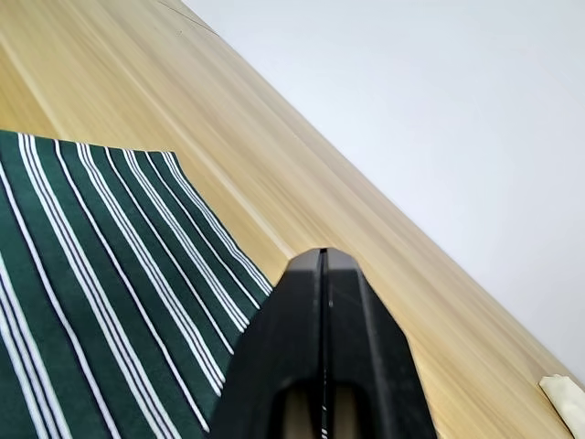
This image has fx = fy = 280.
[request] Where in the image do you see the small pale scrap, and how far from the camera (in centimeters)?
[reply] (561, 393), 40 cm
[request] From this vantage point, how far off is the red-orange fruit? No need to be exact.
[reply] I can't spot any red-orange fruit.
